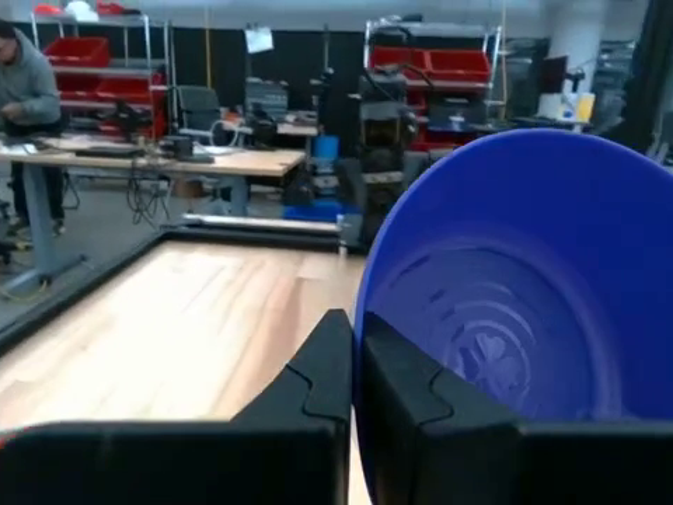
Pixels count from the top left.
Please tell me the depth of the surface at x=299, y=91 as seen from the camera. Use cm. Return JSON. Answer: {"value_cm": 483.8}
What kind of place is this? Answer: It looks like a workshop or lab with workbenches and storage shelves.
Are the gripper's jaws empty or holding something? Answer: Holding something
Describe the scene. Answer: A black gripper holds a blue, round container by its rim above a light wooden table. Behind it is a workshop with workbenches, equipment and shelves of red bins. A person in a grey top stands at a bench on the left.
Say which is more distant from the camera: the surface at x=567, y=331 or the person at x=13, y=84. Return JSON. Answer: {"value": "person at x=13, y=84"}
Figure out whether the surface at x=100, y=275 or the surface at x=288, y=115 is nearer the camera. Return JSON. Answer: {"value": "surface at x=100, y=275"}
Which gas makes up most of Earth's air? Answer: Nitrogen
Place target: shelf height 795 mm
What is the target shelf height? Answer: 795 mm
